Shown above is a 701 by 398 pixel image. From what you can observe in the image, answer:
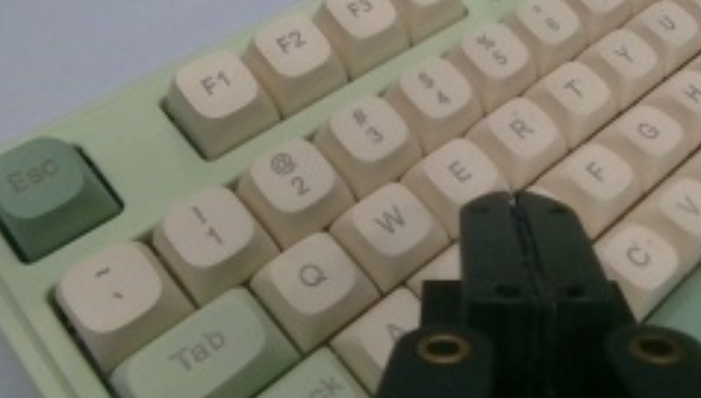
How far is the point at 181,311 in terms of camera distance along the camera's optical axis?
0.395 ft

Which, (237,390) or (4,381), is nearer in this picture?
(237,390)

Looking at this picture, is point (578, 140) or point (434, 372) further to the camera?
point (578, 140)

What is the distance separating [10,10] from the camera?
0.689 ft

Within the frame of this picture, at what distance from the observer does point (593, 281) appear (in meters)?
0.072

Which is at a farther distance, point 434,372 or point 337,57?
point 337,57

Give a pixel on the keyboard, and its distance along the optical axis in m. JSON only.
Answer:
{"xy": [587, 33], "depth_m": 0.159}

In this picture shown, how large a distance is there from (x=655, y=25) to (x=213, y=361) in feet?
0.437

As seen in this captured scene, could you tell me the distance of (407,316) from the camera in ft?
0.382

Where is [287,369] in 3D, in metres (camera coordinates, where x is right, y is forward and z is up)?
(-0.011, 0.118, -0.031)

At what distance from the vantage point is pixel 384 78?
15.1 centimetres

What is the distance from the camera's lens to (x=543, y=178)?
137 mm

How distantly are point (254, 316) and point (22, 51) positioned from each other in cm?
13.0

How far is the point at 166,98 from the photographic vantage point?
0.148 metres

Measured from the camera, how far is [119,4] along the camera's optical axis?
0.211 metres

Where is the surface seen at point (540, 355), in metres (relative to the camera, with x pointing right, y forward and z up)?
(0.022, 0.071, -0.018)

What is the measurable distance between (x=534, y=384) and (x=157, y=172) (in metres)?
0.094
